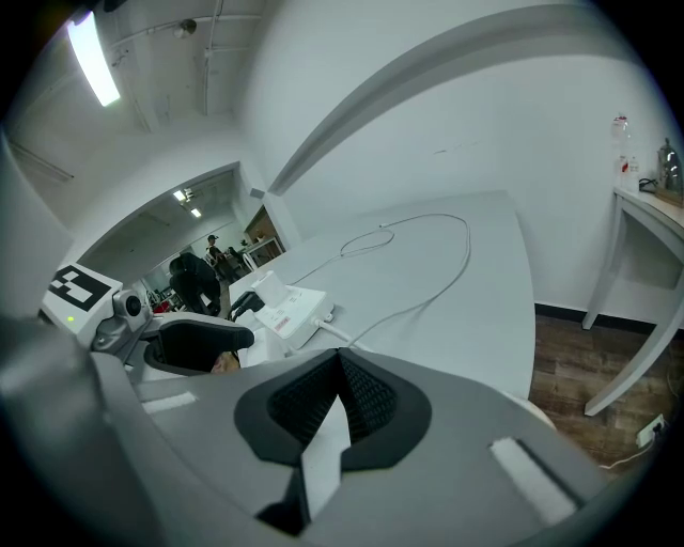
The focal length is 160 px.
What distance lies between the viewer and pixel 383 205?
3.743 ft

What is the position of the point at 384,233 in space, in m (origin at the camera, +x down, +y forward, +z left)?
(-0.125, 0.524, -0.143)

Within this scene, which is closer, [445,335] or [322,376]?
[322,376]

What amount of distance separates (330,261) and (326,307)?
25.5cm

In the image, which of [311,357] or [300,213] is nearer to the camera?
[311,357]

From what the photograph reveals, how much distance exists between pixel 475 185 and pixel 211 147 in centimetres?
324.2

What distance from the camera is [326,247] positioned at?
65.0cm

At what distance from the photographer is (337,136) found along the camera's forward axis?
1072 mm

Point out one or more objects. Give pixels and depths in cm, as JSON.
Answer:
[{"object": "white power strip", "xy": [290, 313], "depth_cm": 23.4}]

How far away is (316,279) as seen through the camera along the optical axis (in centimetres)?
39.5

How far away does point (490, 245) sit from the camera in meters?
0.228

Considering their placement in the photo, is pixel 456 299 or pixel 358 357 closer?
pixel 358 357

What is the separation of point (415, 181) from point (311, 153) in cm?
110.8

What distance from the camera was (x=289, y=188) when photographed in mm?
2104

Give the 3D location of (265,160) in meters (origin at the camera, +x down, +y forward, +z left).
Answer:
(-1.490, 1.811, 1.032)

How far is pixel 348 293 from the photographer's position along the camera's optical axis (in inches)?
11.31

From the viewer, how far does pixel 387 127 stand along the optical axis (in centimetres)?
77.8

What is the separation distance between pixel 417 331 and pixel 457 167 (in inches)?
36.59
